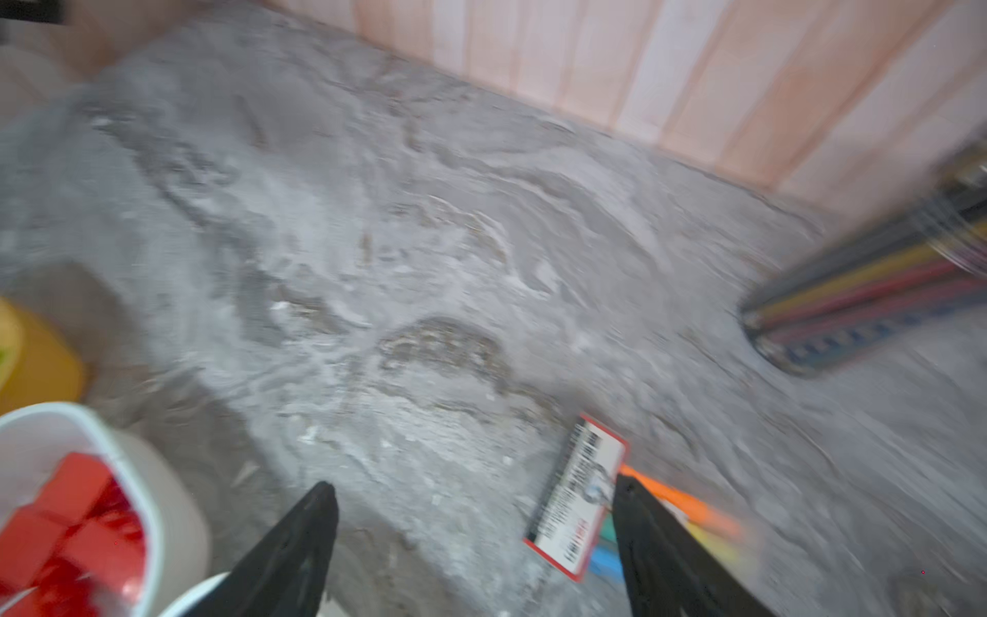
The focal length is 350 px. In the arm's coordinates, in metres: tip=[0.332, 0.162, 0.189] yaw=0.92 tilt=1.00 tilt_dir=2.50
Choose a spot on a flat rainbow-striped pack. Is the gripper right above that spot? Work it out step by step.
Flat rainbow-striped pack: at (579, 496)
Going straight down, the gripper lands at: (469, 511)
Gap right in the image ~ 0.075 m
Gap up in the image ~ 0.007 m
Image right, in the arm's axes = (cos(yaw), sin(yaw)) = (cos(0.92), sin(0.92)) = (0.606, 0.796)
Image up, in the arm's axes = (-sin(yaw), cos(yaw)) = (-0.796, 0.606)
Move = gap right * image right + gap up * image up = 0.075 * (0.606, 0.796) + 0.007 * (-0.796, 0.606) = (0.040, 0.064) m
Goal = tip + move = (0.332, 0.162) + (0.040, 0.064) = (0.372, 0.226) m
Length of the move = sqrt(0.040**2 + 0.064**2) = 0.075 m
Lined up (within 0.02 m)? 0.075 >= 0.02, so no
